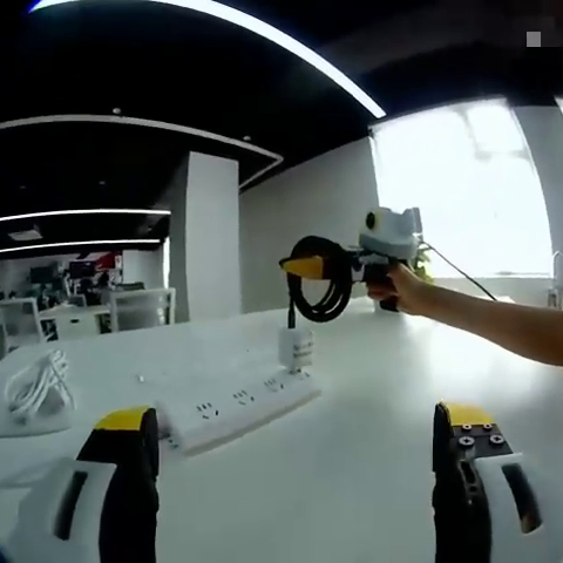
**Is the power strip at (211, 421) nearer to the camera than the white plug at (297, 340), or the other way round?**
The power strip

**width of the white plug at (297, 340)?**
4.1 cm

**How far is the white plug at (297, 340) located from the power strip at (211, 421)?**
13.9 cm

